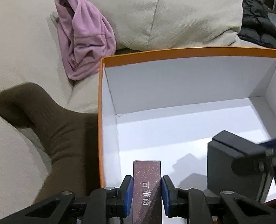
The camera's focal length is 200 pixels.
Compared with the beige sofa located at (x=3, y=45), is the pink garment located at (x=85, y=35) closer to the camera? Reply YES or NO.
NO
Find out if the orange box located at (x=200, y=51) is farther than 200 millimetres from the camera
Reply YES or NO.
YES
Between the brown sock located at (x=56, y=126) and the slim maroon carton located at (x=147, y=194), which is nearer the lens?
I'd say the slim maroon carton.
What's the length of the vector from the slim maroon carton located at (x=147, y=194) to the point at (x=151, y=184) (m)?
About 0.009 metres.
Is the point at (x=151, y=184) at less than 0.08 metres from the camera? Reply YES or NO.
NO
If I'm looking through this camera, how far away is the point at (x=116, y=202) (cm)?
9.4 centimetres or so.
